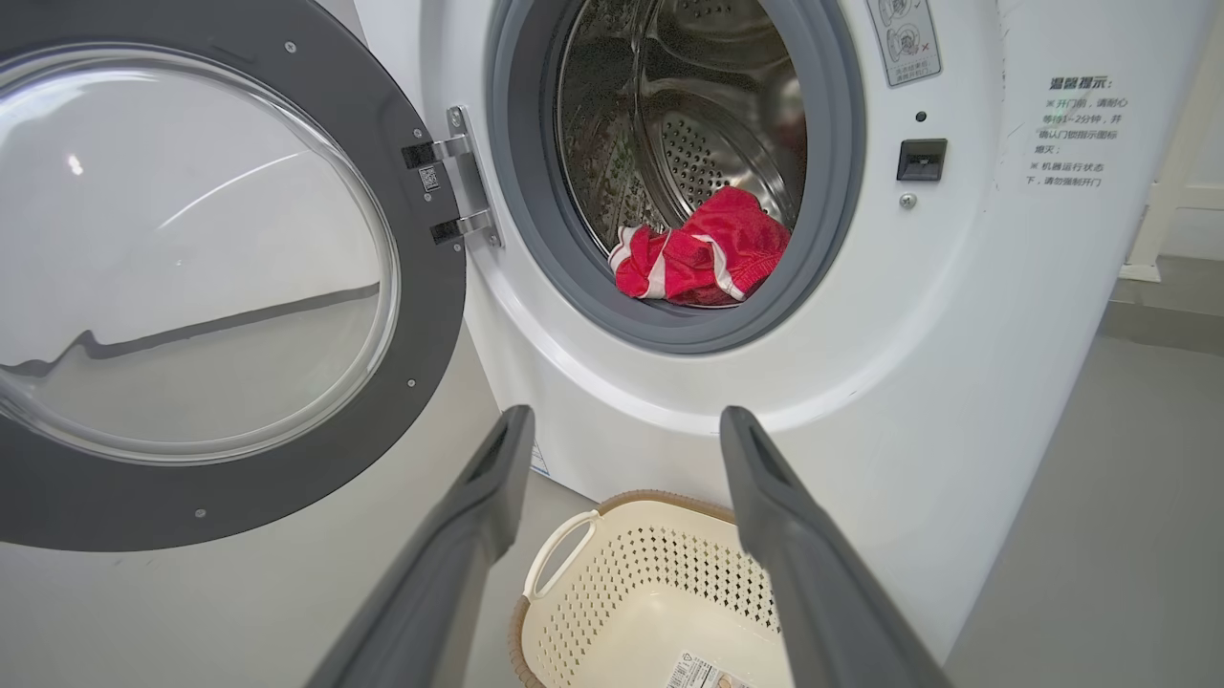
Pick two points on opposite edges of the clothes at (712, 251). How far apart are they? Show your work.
Physical span: about 17.1 cm
Edge pixels: (620, 290), (781, 224)
Span in the image = sqrt((781 - 620)^2 + (290 - 224)^2) = 174 px
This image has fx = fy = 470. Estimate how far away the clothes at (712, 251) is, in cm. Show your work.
Depth = focal length * physical span / span in the image = 470 * 17.1 / 174 = 46.2 cm
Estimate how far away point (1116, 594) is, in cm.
45.4
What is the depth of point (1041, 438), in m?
0.267
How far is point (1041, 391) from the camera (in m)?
0.255
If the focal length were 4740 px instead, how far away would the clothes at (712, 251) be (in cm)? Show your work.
Depth = focal length * physical span / span in the image = 4740 * 17.1 / 174 = 465.8 cm
